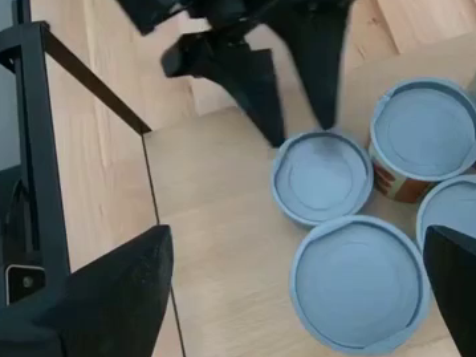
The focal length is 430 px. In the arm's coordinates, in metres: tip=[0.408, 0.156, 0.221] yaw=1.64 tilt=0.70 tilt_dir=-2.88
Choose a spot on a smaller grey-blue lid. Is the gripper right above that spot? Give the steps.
Smaller grey-blue lid: at (357, 282)
Where the gripper would land: (323, 275)
Error right in the picture ~ 0.016 m
Error up in the picture ~ -0.003 m
Picture right, in the arm's axes = (cos(yaw), sin(yaw)) = (cos(1.64), sin(1.64)) = (-0.069, 0.998)
Picture up, in the arm's axes = (-sin(yaw), cos(yaw)) = (-0.998, -0.069)
Move = error right * picture right + error up * picture up = 0.016 * (-0.069, 0.998) + (-0.003) * (-0.998, -0.069) = (0.002, 0.016) m
Target = tip + move = (0.408, 0.156) + (0.002, 0.016) = (0.410, 0.172) m
Distance to move = sqrt(0.002**2 + 0.016**2) = 0.016 m
Lined up (within 0.02 m)? 0.016 < 0.02, so yes
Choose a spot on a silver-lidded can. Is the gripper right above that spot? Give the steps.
Silver-lidded can: at (428, 124)
Where the gripper would land: (323, 275)
Error right in the picture ~ 0.065 m
Error up in the picture ~ 0.091 m
Picture right, in the arm's axes = (cos(yaw), sin(yaw)) = (cos(1.64), sin(1.64)) = (-0.069, 0.998)
Picture up, in the arm's axes = (-sin(yaw), cos(yaw)) = (-0.998, -0.069)
Move = error right * picture right + error up * picture up = 0.065 * (-0.069, 0.998) + 0.091 * (-0.998, -0.069) = (-0.095, 0.059) m
Target = tip + move = (0.408, 0.156) + (-0.095, 0.059) = (0.313, 0.215) m
Distance to move = sqrt((-0.095)**2 + 0.059**2) = 0.112 m
Lined up (within 0.02 m)? 0.112 >= 0.02, so no
